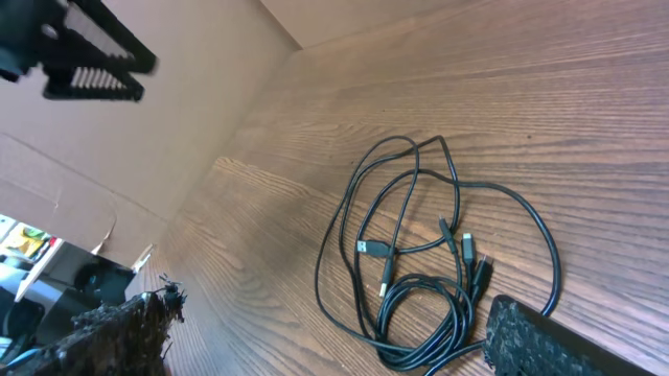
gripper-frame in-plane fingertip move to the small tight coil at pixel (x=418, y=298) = 8.0 centimeters to the right, 15.3 centimeters down.
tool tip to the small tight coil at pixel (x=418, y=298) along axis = 17.2 centimeters.
